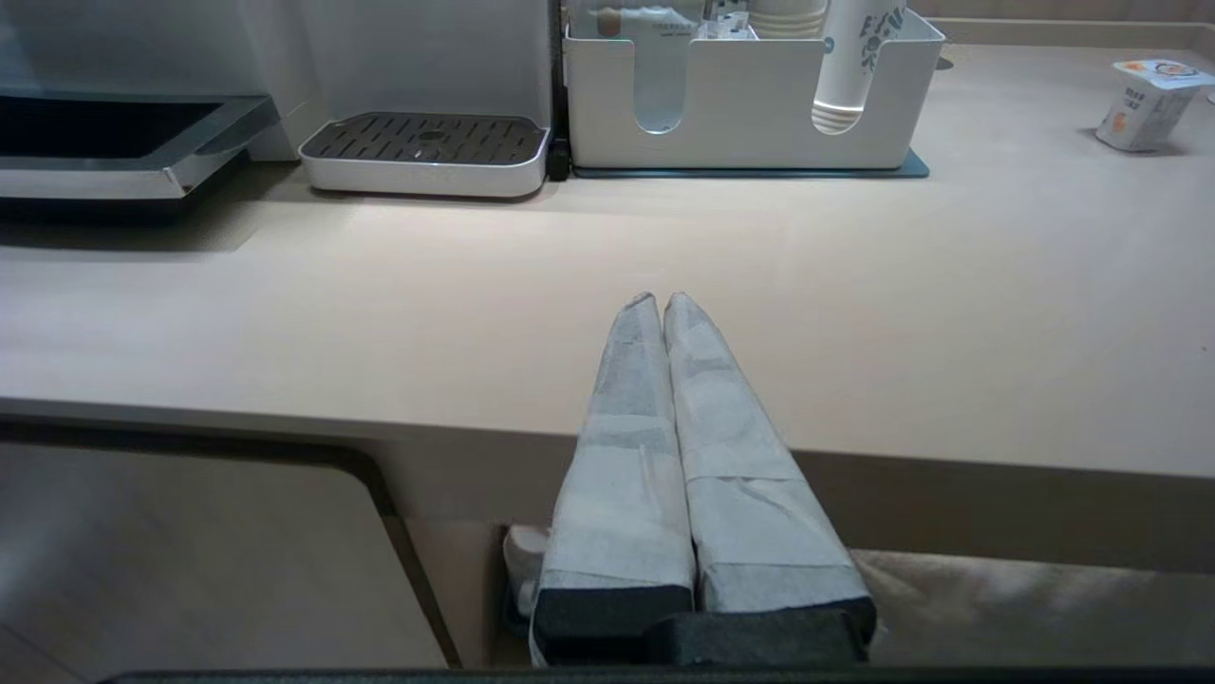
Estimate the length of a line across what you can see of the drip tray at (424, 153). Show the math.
Actual size ≈ 19.1 cm
Edges: (300, 149), (543, 157)
Size in pixels = √((543 − 300)² + (157 − 149)²) = 243 px
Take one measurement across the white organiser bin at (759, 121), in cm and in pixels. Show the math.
Actual size ≈ 9.8 cm
Edges: (754, 41), (762, 167)
Size in pixels = √((762 − 754)² + (167 − 41)²) = 126 px
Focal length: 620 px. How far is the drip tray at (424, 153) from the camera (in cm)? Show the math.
Depth = focal length × actual size / size in pixels = 620 × 19.1 / 243 = 48.7 cm
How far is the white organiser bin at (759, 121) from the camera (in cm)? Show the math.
Depth = focal length × actual size / size in pixels = 620 × 9.8 / 126 = 48.2 cm
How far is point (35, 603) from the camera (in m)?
0.505
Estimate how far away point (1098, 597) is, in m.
0.584
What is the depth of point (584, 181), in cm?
50.3
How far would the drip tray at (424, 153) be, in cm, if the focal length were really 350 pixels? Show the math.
Depth = focal length × actual size / size in pixels = 350 × 19.1 / 243 = 27.5 cm
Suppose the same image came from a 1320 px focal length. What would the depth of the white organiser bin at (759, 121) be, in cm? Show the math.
Depth = focal length × actual size / size in pixels = 1320 × 9.8 / 126 = 102.7 cm
